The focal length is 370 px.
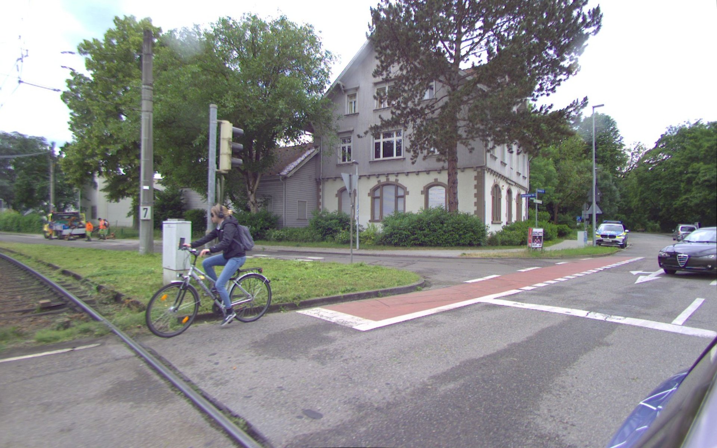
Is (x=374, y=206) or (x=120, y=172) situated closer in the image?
(x=374, y=206)

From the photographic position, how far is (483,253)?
54.8 ft

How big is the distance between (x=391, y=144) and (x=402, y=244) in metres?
14.2

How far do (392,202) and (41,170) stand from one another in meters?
50.1

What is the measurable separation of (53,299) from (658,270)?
16.3 metres

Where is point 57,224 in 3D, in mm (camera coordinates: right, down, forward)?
(-25872, 420, 32388)

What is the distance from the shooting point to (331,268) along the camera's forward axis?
10447 millimetres

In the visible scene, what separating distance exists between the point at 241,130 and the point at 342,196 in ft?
72.9

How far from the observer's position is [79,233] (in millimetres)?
32358

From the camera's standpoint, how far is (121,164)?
4163cm

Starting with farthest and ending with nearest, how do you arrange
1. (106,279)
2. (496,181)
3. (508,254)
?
(496,181), (508,254), (106,279)

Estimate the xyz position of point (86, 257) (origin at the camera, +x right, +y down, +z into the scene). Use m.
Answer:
(-10.57, 1.43, 14.67)

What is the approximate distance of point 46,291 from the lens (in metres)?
8.86

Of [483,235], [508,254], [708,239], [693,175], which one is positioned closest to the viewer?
[708,239]

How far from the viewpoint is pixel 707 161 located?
4366 cm

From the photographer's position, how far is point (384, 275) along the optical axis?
919 centimetres

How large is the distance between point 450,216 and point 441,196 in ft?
14.0

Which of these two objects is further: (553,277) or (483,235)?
(483,235)

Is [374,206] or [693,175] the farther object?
[693,175]

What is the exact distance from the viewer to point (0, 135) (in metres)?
72.4

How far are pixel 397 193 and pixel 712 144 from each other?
3981 centimetres

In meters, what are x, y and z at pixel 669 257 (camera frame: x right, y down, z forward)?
(9.09, 1.05, 10.67)

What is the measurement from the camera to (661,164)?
78314 mm
